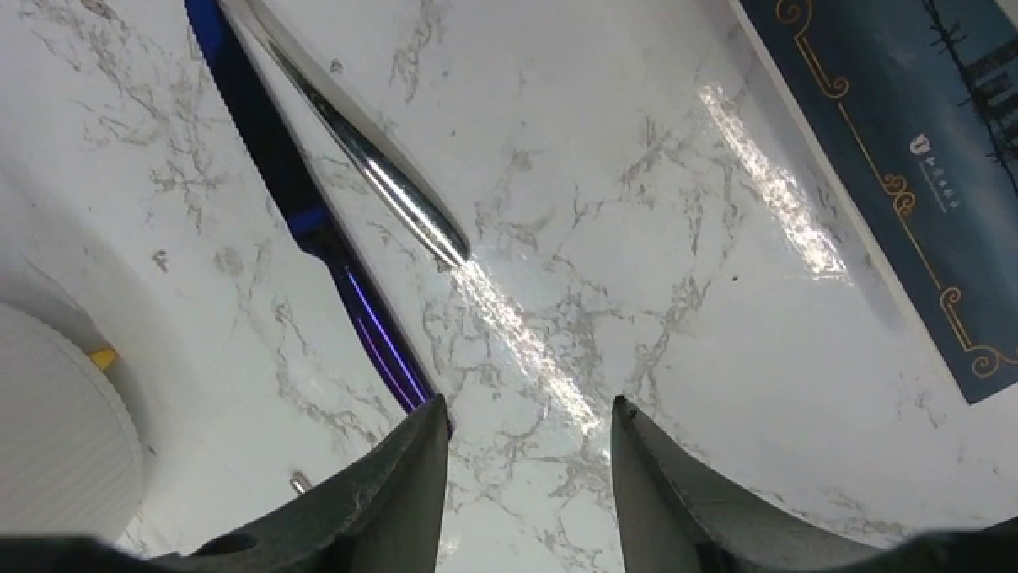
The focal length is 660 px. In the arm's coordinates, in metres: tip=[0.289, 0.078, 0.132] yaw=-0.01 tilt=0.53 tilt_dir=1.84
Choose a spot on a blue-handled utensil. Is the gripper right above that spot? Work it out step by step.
Blue-handled utensil: pixel (278, 179)
Where the gripper would land: (580, 270)
Offset right in the picture ≈ -0.119 m
Offset up in the picture ≈ 0.035 m
Picture right, in the arm's axes = (cos(yaw), sin(yaw)) = (cos(-0.01), sin(-0.01)) = (1.000, -0.010)
Picture up, in the arm's axes = (-sin(yaw), cos(yaw)) = (0.010, 1.000)
Move = offset right * picture right + offset up * picture up = -0.119 * (1.000, -0.010) + 0.035 * (0.010, 1.000) = (-0.119, 0.036) m
New position = tip + move = (0.289, 0.078) + (-0.119, 0.036) = (0.170, 0.114) m
Distance to move = sqrt((-0.119)^2 + 0.036^2) = 0.124 m
Lined up (within 0.02 m)? 0.124 >= 0.02, so no
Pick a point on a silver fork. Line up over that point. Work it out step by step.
Silver fork: pixel (337, 103)
Where the gripper would land: (580, 270)
Offset right in the picture ≈ -0.092 m
Offset up in the picture ≈ 0.063 m
Picture right, in the arm's axes = (cos(yaw), sin(yaw)) = (cos(-0.01), sin(-0.01)) = (1.000, -0.010)
Picture up, in the arm's axes = (-sin(yaw), cos(yaw)) = (0.010, 1.000)
Move = offset right * picture right + offset up * picture up = -0.092 * (1.000, -0.010) + 0.063 * (0.010, 1.000) = (-0.091, 0.064) m
New position = tip + move = (0.289, 0.078) + (-0.091, 0.064) = (0.198, 0.142) m
Distance to move = sqrt((-0.091)^2 + 0.064^2) = 0.111 m
Lined up already (within 0.02 m)? 0.111 >= 0.02, so no
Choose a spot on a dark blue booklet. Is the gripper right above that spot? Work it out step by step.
Dark blue booklet: pixel (927, 137)
Where the gripper would land: (580, 270)
Offset right in the picture ≈ 0.102 m
Offset up in the picture ≈ 0.055 m
Picture right, in the arm's axes = (cos(yaw), sin(yaw)) = (cos(-0.01), sin(-0.01)) = (1.000, -0.010)
Picture up, in the arm's axes = (-sin(yaw), cos(yaw)) = (0.010, 1.000)
Move = offset right * picture right + offset up * picture up = 0.102 * (1.000, -0.010) + 0.055 * (0.010, 1.000) = (0.103, 0.054) m
New position = tip + move = (0.289, 0.078) + (0.103, 0.054) = (0.392, 0.132) m
Distance to move = sqrt(0.103^2 + 0.054^2) = 0.116 m
Lined up (within 0.02 m)? 0.116 >= 0.02, so no
